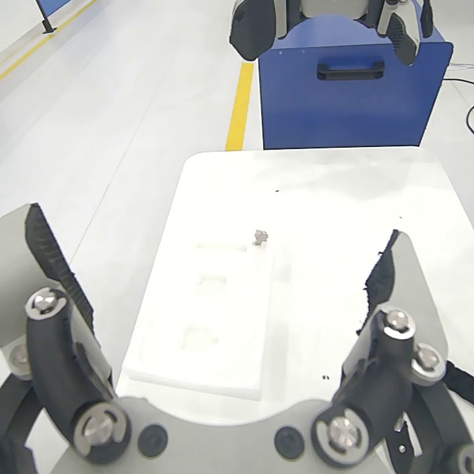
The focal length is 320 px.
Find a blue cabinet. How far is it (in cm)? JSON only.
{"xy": [350, 92], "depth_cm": 74.1}
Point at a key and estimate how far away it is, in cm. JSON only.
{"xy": [260, 238], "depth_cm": 59.0}
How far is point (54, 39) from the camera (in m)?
3.637
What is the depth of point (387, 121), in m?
0.782
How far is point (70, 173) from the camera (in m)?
1.863
